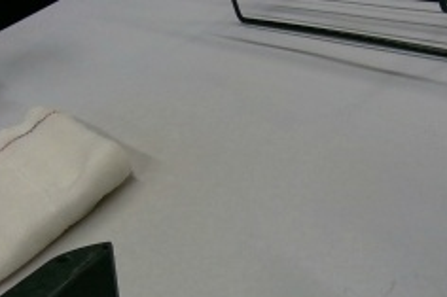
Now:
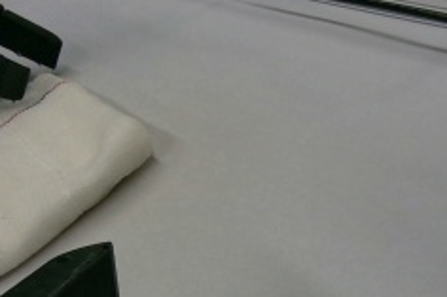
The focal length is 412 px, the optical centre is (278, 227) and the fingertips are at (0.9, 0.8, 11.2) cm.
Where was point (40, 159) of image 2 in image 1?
[30, 181]
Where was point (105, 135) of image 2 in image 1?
[87, 157]
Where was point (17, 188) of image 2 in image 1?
[9, 207]
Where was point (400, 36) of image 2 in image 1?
[354, 61]
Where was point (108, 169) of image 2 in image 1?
[91, 187]
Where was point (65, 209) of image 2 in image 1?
[51, 224]
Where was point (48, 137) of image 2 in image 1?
[37, 161]
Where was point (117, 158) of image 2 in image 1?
[98, 177]
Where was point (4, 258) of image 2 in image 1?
out of view
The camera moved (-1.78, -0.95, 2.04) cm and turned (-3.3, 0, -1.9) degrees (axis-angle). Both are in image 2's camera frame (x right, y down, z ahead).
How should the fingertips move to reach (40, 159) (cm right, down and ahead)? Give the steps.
In image 1: (30, 181)
Lens distortion: small
With the camera's turn undone = (30, 181) rotated by (3.3, 0, 1.9) degrees = (30, 148)
Parallax in y = 148 - 159 = -11 px
Pixels from centre = 148 - 227 = -79 px
Depth = (focal length · move down - pixels from centre · move ahead) / parallax = (412 · (-0.95) - (-79) · 2.04) / (-11) = (-391.4 - (-161.16)) / (-11) = -230.24 / (-11) = 20.9 cm
Right of the camera = (x - centre x) · depth / focal length = (40 - 278) · 20.9 / 412 = -12.1 cm
Down from the camera = (y - centre y) · depth / focal length = (159 - 227) · 20.9 / 412 = -3.4 cm
Offset = (right, down, depth) - fingertips = (-12.1, -3.4, 20.9) - (0.9, 0.8, 11.2) = (-13.0, -4.2, 9.7) cm
Between the fingers? no
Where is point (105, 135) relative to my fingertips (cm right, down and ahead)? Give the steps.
In image 1: (87, 157)
Lens distortion: small
With the camera's turn undone = (87, 157) rotated by (3.3, 0, 1.9) degrees = (88, 126)
Parallax in x = 88 - 105 = -17 px
Pixels from centre = 88 - 278 = -190 px
Depth = (focal length · move right - pixels from centre · move ahead) / parallax = (412 · (-1.78) - (-190) · 2.04) / (-17) = (-733.36 - (-387.6)) / (-17) = -345.76 / (-17) = 20.3 cm
Right of the camera = (x - centre x) · depth / focal length = (105 - 278) · 20.3 / 412 = -8.5 cm
Down from the camera = (y - centre y) · depth / focal length = (135 - 227) · 20.3 / 412 = -4.5 cm
Offset = (right, down, depth) - fingertips = (-8.5, -4.5, 20.3) - (0.9, 0.8, 11.2) = (-9.4, -5.3, 9.1) cm
Between the fingers? no
